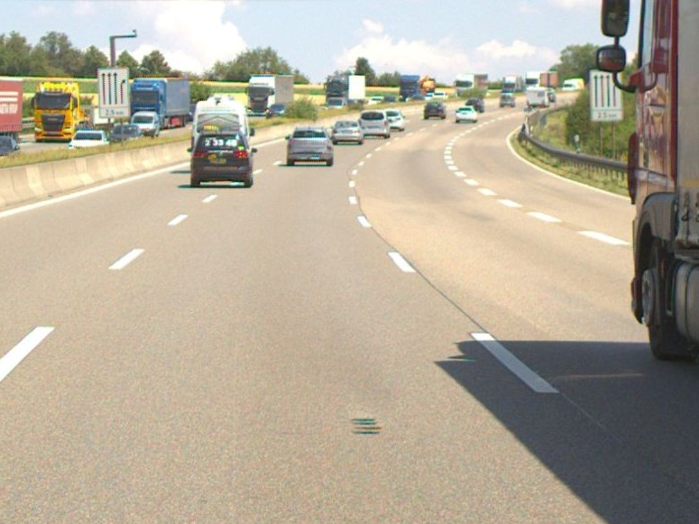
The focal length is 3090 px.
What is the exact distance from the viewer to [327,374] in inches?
822

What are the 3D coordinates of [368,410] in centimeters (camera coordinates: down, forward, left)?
(86, 1795, -11)

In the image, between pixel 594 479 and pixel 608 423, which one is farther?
pixel 608 423

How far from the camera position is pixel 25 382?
65.1ft

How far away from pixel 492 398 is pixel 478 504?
569cm

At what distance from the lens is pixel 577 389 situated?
19715 mm

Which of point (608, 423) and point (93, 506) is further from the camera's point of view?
point (608, 423)

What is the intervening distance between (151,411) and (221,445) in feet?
6.35

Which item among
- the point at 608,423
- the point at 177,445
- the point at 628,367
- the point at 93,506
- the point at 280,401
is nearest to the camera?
the point at 93,506

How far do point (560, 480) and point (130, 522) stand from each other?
8.42 ft

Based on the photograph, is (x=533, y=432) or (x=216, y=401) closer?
(x=533, y=432)

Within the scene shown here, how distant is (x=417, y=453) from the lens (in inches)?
621

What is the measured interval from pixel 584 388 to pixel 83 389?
10.7ft

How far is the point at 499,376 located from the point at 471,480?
253 inches

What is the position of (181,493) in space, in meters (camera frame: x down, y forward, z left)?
(1.02, 13.71, 0.74)

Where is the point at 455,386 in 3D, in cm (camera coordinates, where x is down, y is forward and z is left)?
(80, 1992, -68)

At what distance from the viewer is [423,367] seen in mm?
21500

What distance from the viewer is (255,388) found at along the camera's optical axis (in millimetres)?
19453

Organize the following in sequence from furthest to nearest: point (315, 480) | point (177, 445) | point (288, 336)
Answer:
point (288, 336), point (177, 445), point (315, 480)

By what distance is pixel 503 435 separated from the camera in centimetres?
1668

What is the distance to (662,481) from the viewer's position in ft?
47.5

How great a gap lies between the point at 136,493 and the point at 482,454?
8.56 feet

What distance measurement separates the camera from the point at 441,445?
52.6 ft
